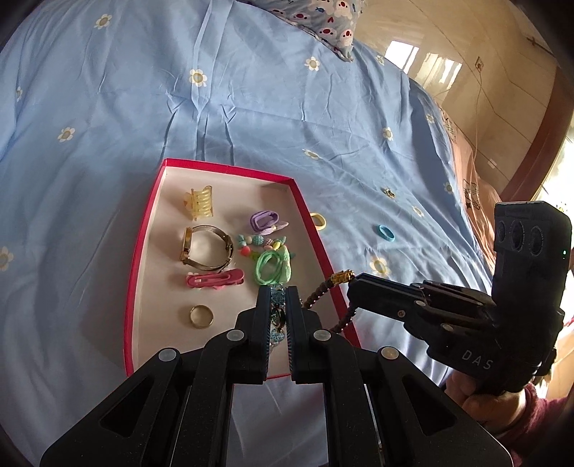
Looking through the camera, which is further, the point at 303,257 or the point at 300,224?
the point at 300,224

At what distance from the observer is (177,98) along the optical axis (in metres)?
0.380

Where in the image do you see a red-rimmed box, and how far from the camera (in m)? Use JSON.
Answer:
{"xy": [227, 170], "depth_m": 0.325}

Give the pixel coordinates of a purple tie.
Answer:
[264, 220]

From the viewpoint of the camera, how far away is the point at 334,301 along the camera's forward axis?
0.238 metres

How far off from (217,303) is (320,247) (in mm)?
143

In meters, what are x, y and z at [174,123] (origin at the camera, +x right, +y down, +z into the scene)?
(-0.217, -0.238, 0.388)

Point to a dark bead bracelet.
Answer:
(320,292)

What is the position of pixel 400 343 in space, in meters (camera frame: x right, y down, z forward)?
(0.153, 0.133, 0.221)

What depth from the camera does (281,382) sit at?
0.558ft

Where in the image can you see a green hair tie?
(273, 268)

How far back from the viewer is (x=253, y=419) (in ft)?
0.454

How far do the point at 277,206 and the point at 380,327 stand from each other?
0.226 meters

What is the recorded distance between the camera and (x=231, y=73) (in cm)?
41.4

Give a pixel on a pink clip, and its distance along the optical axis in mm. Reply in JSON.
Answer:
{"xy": [214, 279], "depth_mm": 214}

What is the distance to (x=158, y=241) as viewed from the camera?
0.223 m

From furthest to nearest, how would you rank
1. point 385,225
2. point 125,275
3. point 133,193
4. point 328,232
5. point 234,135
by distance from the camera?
point 234,135, point 385,225, point 328,232, point 133,193, point 125,275

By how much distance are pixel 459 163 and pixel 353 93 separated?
71.9 centimetres

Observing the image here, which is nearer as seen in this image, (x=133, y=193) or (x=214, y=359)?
(x=214, y=359)

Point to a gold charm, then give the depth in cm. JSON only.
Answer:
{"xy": [341, 277], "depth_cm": 14.6}

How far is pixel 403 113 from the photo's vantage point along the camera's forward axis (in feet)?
2.079

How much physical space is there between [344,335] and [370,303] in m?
0.104

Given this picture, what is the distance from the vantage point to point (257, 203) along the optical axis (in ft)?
1.067
